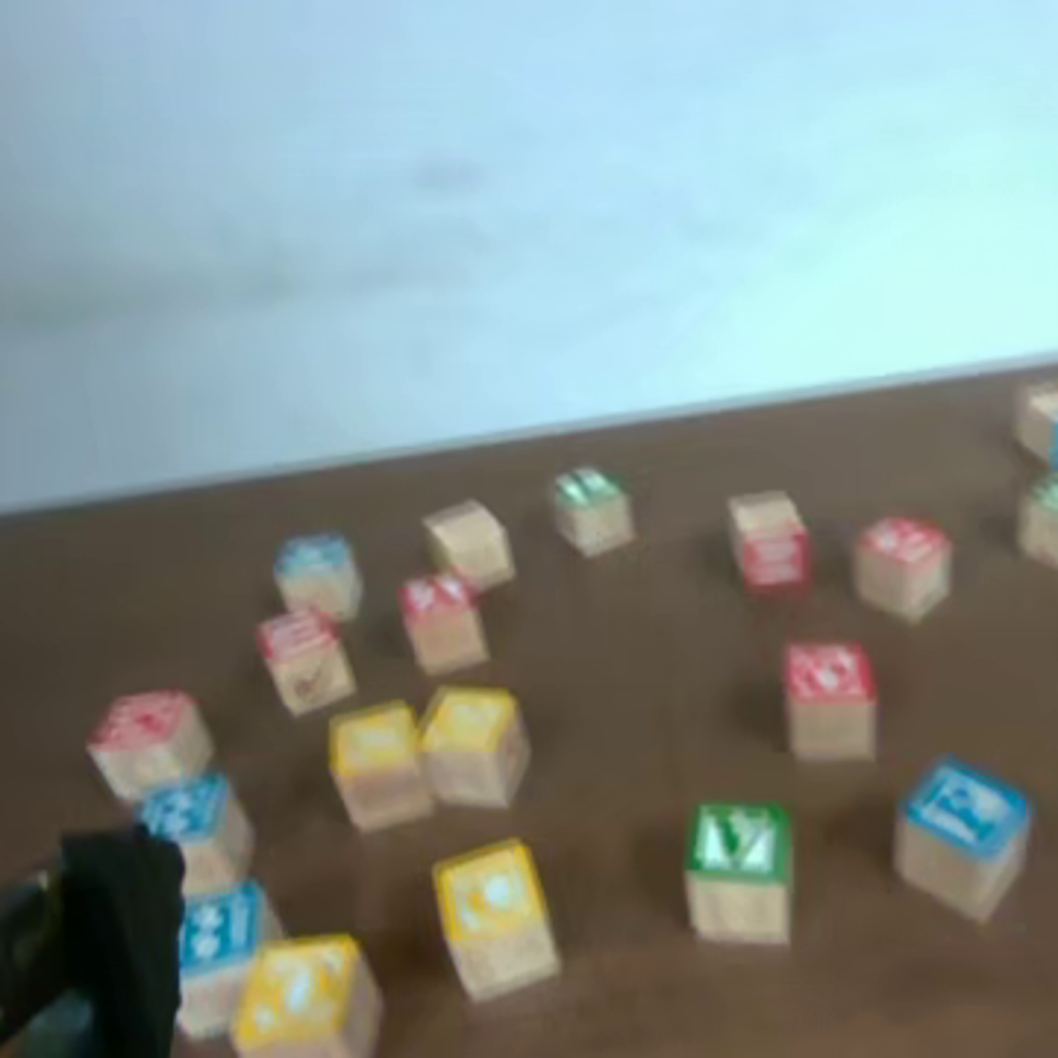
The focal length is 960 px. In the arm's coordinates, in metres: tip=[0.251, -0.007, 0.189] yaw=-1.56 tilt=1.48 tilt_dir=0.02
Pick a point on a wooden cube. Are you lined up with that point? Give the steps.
Wooden cube: pixel (495, 924)
Going straight down, the gripper lands: below the image
Offset right in the image ≈ -0.066 m
Offset up in the image ≈ 0.123 m
Image right, in the arm's axes = (cos(yaw), sin(yaw)) = (cos(-1.56), sin(-1.56)) = (0.011, -1.000)
Image up, in the arm's axes = (-sin(yaw), cos(yaw)) = (1.000, 0.011)
Move = offset right * image right + offset up * image up = -0.066 * (0.011, -1.000) + 0.123 * (1.000, 0.011) = (0.122, 0.067) m
New position = tip + move = (0.251, -0.007) + (0.122, 0.067) = (0.373, 0.060) m
Length of the move = sqrt(0.122^2 + 0.067^2) = 0.139 m
Lined up (within 0.02 m)? 0.139 >= 0.02, so no
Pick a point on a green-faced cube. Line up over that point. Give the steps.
Green-faced cube: pixel (739, 836)
Going straight down, the gripper lands: below the image
Offset right in the image ≈ 0.012 m
Offset up in the image ≈ 0.150 m
Image right, in the arm's axes = (cos(yaw), sin(yaw)) = (cos(-1.56), sin(-1.56)) = (0.011, -1.000)
Image up, in the arm's axes = (-sin(yaw), cos(yaw)) = (1.000, 0.011)
Move = offset right * image right + offset up * image up = 0.012 * (0.011, -1.000) + 0.150 * (1.000, 0.011) = (0.150, -0.010) m
New position = tip + move = (0.251, -0.007) + (0.150, -0.010) = (0.401, -0.017) m
Length of the move = sqrt(0.150^2 + (-0.010)^2) = 0.150 m
Lined up before moving (within 0.02 m)? 0.150 >= 0.02, so no
